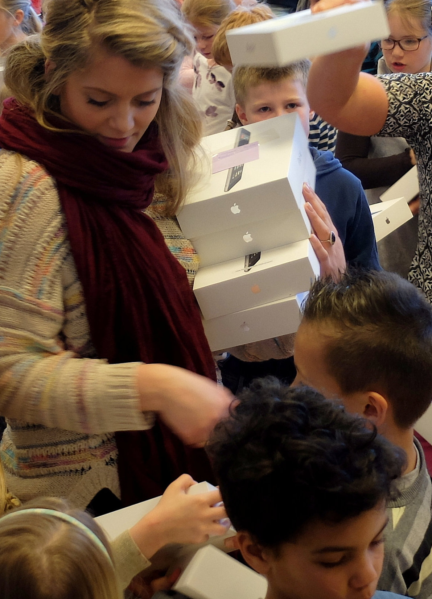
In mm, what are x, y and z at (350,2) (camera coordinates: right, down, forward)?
(235, -519, 1542)

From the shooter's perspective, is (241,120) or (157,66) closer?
(157,66)

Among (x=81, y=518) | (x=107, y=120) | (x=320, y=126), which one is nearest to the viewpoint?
(x=81, y=518)

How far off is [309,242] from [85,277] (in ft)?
1.79

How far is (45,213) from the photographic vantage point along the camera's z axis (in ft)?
4.79

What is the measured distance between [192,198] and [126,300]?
334 millimetres

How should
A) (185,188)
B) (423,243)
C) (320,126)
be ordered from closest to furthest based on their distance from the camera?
(185,188) < (423,243) < (320,126)

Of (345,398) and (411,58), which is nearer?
(345,398)

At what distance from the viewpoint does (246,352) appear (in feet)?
6.38

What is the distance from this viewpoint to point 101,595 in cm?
116

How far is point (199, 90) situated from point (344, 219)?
1.67m

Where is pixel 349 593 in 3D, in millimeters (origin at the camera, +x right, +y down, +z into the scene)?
(180, 397, 1254)

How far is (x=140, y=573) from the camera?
57.8 inches

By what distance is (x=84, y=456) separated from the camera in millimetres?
1577

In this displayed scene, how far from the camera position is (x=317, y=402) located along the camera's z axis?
134 cm

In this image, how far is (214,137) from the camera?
2096 mm

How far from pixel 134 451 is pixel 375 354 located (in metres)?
0.46

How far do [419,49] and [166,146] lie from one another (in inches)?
82.5

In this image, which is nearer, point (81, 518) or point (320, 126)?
point (81, 518)

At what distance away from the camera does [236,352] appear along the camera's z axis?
1.96 meters

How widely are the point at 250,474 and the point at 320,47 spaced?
2.21 ft

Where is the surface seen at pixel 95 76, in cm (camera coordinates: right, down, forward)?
(-19, -36, 142)

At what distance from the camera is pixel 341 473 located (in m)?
1.25
